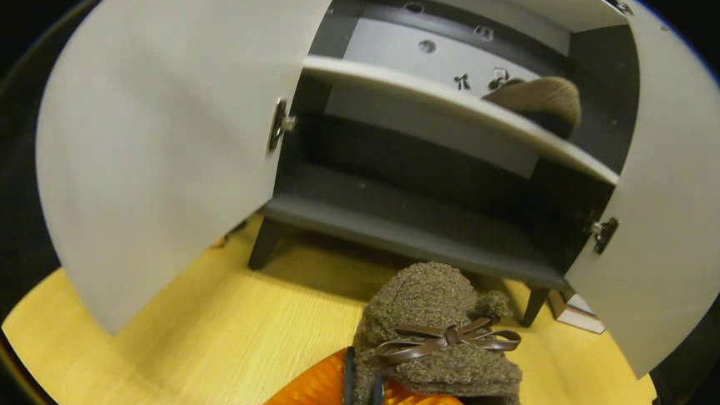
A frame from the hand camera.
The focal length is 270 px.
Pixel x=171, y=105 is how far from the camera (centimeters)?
About 11.3cm.
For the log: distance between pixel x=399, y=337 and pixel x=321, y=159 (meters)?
Roughly 0.491m.
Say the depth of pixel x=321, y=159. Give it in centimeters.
Approximately 55.5cm.
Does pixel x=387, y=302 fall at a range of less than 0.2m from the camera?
yep
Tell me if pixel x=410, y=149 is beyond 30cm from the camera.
yep
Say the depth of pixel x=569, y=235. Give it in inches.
About 12.8in.
